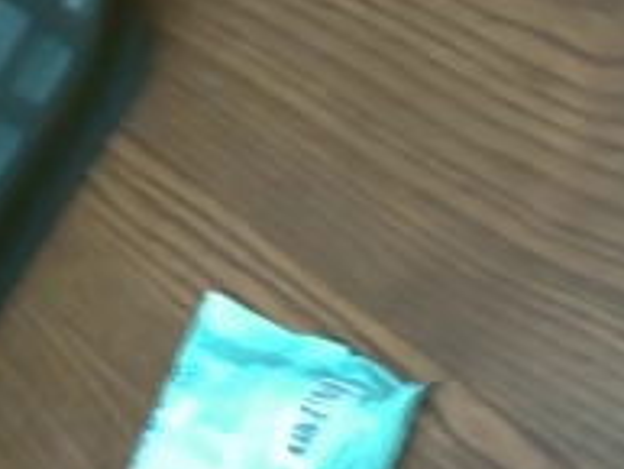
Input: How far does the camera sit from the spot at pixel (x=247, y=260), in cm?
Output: 34.1 cm.
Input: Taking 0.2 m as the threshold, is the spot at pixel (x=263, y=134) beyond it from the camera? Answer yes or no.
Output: Yes.
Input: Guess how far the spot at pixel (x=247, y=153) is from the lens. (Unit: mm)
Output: 355 mm.
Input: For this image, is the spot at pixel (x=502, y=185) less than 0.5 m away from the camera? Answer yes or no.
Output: Yes.
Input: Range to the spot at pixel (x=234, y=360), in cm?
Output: 31.1 cm.
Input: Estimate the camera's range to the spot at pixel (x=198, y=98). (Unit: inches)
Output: 14.7 in.
